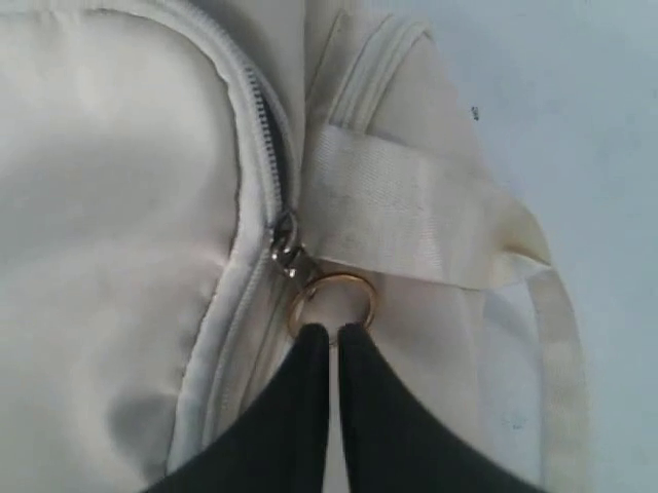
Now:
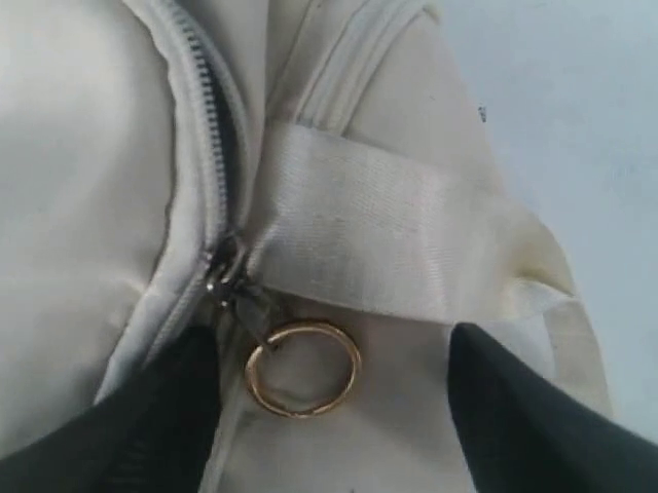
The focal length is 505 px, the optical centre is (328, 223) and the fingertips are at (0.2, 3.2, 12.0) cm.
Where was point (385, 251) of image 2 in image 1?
[396, 223]
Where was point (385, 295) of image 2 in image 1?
[395, 260]
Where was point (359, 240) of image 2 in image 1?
[377, 216]
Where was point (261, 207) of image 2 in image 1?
[304, 192]
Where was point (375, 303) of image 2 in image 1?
[388, 266]
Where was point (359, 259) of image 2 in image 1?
[377, 229]
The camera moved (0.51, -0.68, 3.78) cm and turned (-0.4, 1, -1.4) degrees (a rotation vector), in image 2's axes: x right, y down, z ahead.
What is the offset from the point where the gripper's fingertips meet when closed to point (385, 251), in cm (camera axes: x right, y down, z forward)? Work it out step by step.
Same point in image 1: (396, 223)
Lens distortion: small
Corrected for the turn = (396, 223) rotated by (0.4, -1, 1.4) degrees = (387, 221)
Shift in y = 221 - 251 = -30 px
Pixels from centre = 221 - 223 = -2 px
Depth = (focal length * move down - pixels from centre * move ahead) / shift = (505 * (-0.68) - (-2) * 3.78) / (-30) = (-343.4 - (-7.56)) / (-30) = -335.84 / (-30) = 11.2 cm
Right of the camera = (x - centre x) * depth / focal length = (385 - 328) * 11.2 / 505 = 1.3 cm
Down from the camera = (y - centre y) * depth / focal length = (251 - 223) * 11.2 / 505 = 0.6 cm
Offset = (right, down, depth) - fingertips = (1.3, 0.6, 11.2) - (0.2, 3.2, 12.0) = (1.1, -2.6, -0.8) cm
Is that point where the fingertips would close? no
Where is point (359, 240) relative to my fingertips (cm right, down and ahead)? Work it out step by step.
Same point in image 1: (377, 216)
Lens distortion: small
Corrected for the turn = (377, 216) rotated by (0.4, -1, 1.4) degrees = (368, 214)
Shift in y = 214 - 240 = -26 px
Pixels from centre = 214 - 223 = -9 px
Depth = (focal length * move down - pixels from centre * move ahead) / shift = (505 * (-0.68) - (-9) * 3.78) / (-26) = (-343.4 - (-34.02)) / (-26) = -309.38 / (-26) = 11.9 cm
Right of the camera = (x - centre x) * depth / focal length = (359 - 328) * 11.9 / 505 = 0.7 cm
Down from the camera = (y - centre y) * depth / focal length = (240 - 223) * 11.9 / 505 = 0.4 cm
Offset = (right, down, depth) - fingertips = (0.7, 0.4, 11.9) - (0.2, 3.2, 12.0) = (0.5, -2.8, -0.1) cm
Is that point where the fingertips would close? no
